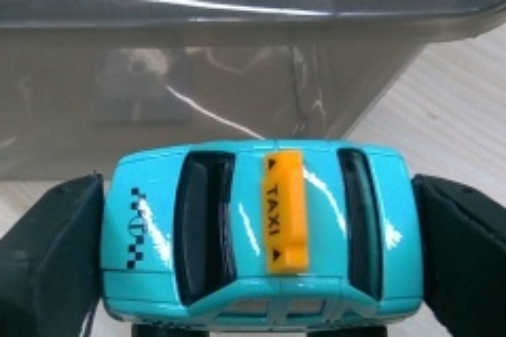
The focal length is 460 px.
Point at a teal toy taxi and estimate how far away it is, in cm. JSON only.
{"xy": [263, 232], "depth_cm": 7.9}
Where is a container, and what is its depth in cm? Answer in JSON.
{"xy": [34, 47], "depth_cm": 10.2}
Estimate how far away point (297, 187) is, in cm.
7.7
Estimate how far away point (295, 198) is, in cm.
7.6
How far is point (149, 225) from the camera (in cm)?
8.5
